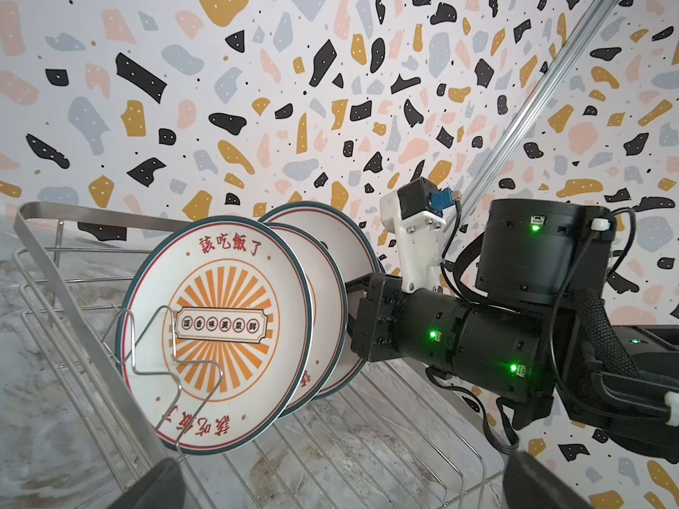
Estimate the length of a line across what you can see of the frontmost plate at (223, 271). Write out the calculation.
Real size ≈ 18.1 cm
Opposite edges: (164, 239), (270, 424)
Size in pixels = sqrt((270 - 164)^2 + (424 - 239)^2) = 213 px
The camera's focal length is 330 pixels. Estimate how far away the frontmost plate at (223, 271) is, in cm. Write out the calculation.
Distance = focal length * real size / size in pixels = 330 * 18.1 / 213 = 28.0 cm
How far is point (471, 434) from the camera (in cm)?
58.3
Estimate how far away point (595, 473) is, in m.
0.595
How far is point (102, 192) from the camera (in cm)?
44.0
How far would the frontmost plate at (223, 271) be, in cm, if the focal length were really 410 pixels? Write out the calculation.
Distance = focal length * real size / size in pixels = 410 * 18.1 / 213 = 34.8 cm
